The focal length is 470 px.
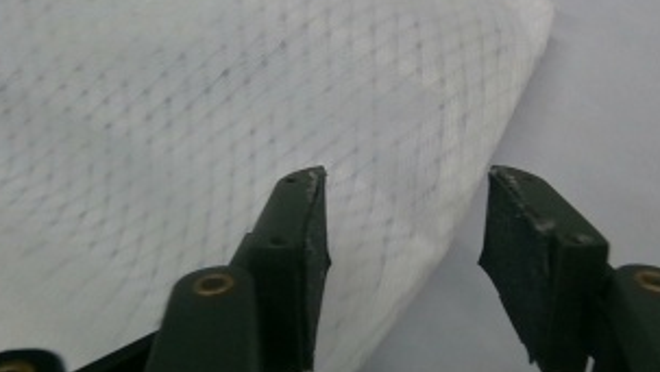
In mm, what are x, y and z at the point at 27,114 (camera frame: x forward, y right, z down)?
(197, -117, -28)

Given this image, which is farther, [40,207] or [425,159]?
[40,207]

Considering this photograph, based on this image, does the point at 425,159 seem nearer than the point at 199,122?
Yes

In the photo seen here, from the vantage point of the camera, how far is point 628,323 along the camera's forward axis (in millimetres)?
61

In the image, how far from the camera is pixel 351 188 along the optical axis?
0.146 metres

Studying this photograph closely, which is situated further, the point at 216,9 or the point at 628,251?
the point at 216,9

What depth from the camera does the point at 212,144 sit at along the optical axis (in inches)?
6.76

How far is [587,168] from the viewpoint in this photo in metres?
0.138

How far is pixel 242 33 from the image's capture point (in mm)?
176

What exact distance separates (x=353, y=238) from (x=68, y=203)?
0.112 m

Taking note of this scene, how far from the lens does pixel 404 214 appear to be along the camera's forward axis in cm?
13.4

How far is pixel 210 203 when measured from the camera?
0.542 feet

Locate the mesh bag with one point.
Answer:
[247,116]

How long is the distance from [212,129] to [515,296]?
124 millimetres

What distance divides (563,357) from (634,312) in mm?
16

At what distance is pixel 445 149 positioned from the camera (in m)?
0.140

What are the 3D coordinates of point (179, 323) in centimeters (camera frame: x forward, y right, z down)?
(6.6, -2.0, 1.9)

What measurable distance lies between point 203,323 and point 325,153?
0.315 ft
